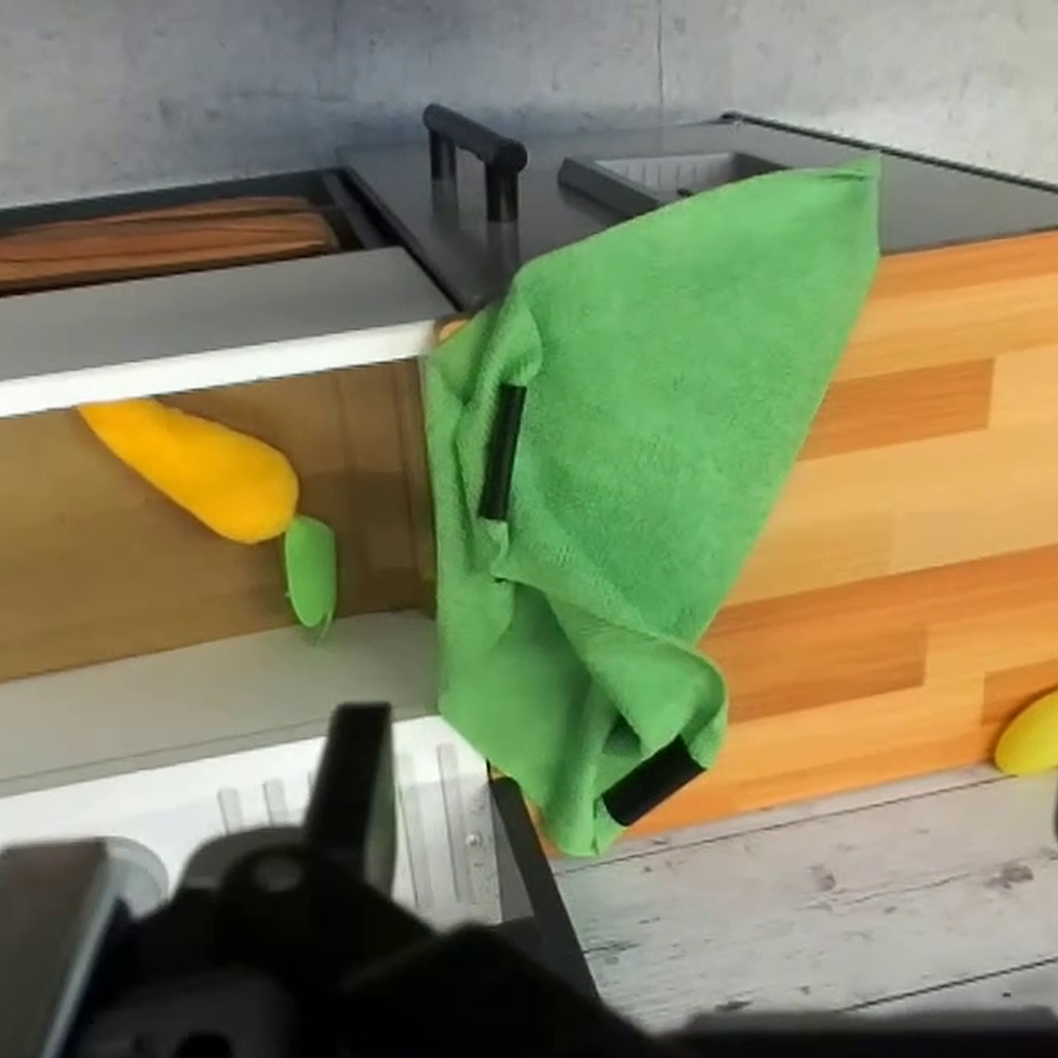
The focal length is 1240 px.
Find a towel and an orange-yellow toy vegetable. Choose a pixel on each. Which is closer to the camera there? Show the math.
Towel: at (678, 403), depth ≈ 45.9 cm
Orange-yellow toy vegetable: at (204, 470), depth ≈ 51.1 cm
Depths: 45.9 < 51.1
Closer: towel
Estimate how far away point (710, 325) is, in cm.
45.4
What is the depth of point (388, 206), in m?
0.664
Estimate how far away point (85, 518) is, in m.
0.541
